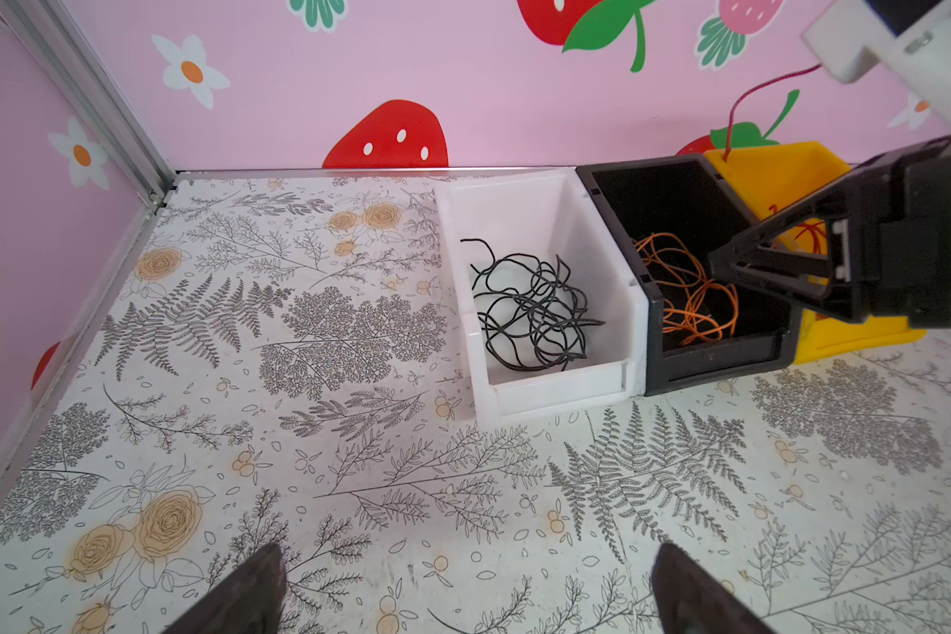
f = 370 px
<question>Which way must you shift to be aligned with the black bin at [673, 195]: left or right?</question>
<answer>right</answer>
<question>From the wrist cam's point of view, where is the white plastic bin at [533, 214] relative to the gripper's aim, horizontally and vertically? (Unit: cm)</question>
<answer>right: 5.9 / up: 4.0</answer>
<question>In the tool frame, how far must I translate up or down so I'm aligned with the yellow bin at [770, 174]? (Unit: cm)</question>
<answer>up: 6.8</answer>
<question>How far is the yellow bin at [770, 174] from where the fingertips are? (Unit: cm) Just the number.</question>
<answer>43.9</answer>
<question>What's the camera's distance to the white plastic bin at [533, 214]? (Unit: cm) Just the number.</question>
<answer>33.0</answer>
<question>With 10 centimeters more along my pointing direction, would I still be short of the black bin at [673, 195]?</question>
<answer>yes</answer>
